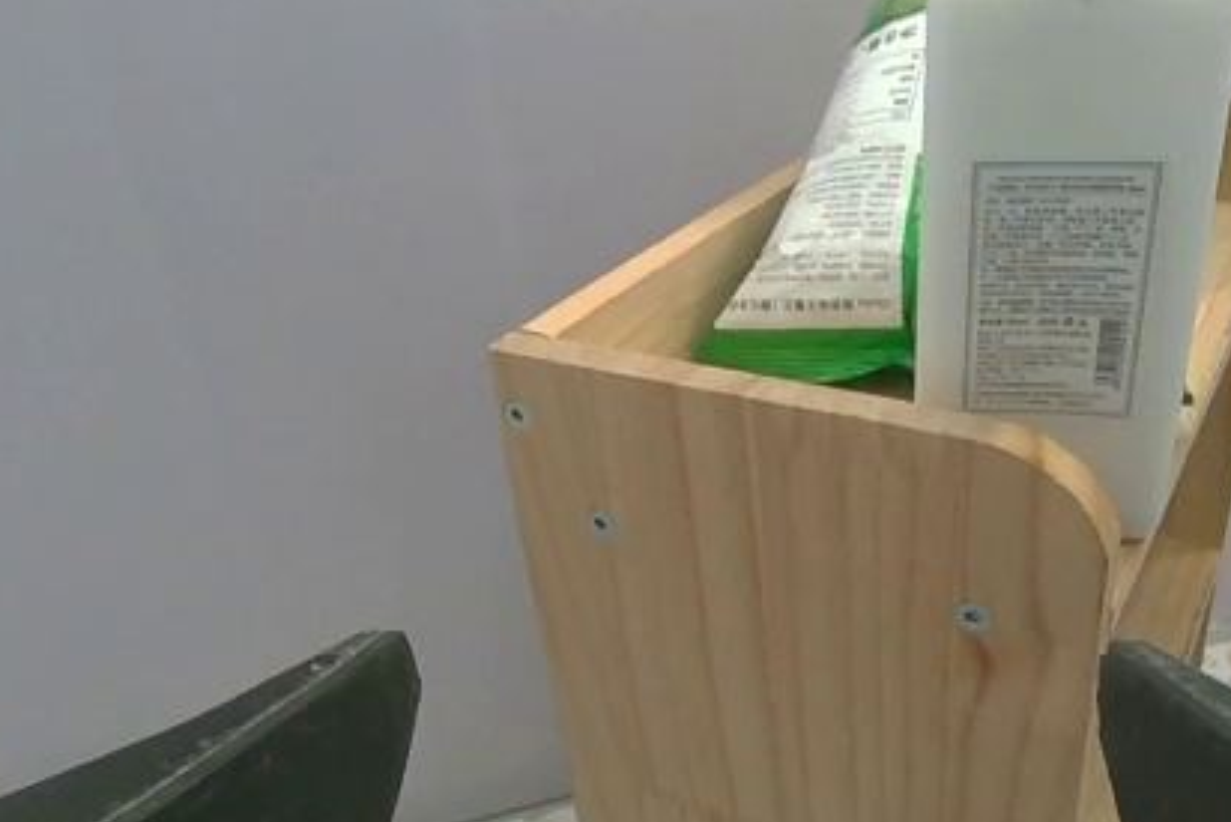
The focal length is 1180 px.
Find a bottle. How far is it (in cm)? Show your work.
Location: (1080, 64)
Opposite edges: (924, 169), (1211, 212)
Span in pixels = sqrt((1211 - 924)^2 + (212 - 169)^2) = 290 px
True span: about 7.3 cm
Depth = focal length * true span / span in pixels = 1180 * 7.3 / 290 = 29.7 cm
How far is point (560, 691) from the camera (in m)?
0.45
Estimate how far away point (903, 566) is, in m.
0.34
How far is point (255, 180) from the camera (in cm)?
61.2
